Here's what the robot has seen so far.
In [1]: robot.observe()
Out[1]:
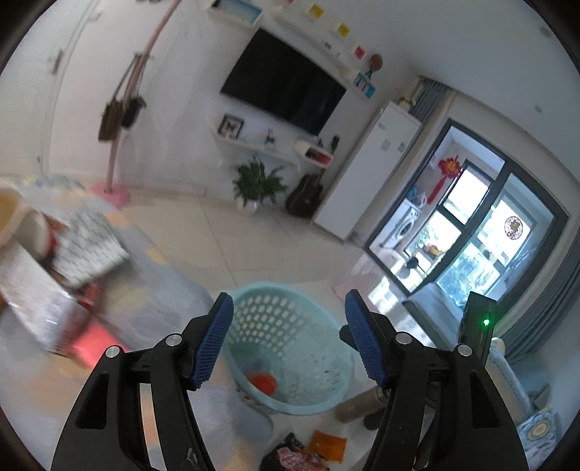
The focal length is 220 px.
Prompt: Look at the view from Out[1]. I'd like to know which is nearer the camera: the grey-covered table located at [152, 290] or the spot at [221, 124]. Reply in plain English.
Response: Closer: the grey-covered table located at [152, 290]

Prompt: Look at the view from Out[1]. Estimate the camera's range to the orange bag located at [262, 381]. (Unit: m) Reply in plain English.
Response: Looks like 0.42 meters.

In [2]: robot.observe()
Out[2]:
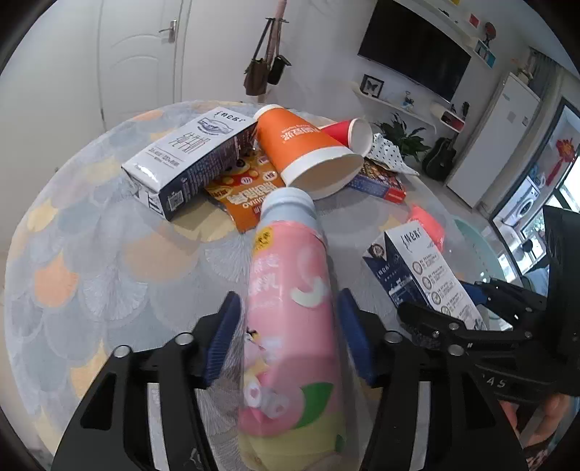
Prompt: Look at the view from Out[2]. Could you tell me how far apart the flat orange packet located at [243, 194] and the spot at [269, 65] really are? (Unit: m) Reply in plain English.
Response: ~1.36 meters

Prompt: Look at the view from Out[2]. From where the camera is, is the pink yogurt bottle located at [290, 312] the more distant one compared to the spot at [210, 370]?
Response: yes

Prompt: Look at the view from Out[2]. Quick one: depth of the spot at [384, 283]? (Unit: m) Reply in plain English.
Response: Close to 0.17 meters.

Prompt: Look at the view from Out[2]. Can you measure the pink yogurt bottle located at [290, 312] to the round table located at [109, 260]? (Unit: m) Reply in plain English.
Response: 0.14 meters

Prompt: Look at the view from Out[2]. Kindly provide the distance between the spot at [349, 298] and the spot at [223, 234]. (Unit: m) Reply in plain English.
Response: Around 0.10 meters, point to point.

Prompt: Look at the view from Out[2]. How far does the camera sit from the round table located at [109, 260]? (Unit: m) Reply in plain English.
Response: Looks like 0.12 meters.

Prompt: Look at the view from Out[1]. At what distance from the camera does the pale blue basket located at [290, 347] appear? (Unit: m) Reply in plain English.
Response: I'd say 0.49 meters.

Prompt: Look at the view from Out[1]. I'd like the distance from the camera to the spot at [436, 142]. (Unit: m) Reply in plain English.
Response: Estimated at 2.13 meters.

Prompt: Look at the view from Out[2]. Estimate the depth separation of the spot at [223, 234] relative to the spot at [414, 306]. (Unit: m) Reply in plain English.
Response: Around 0.03 meters, I think.

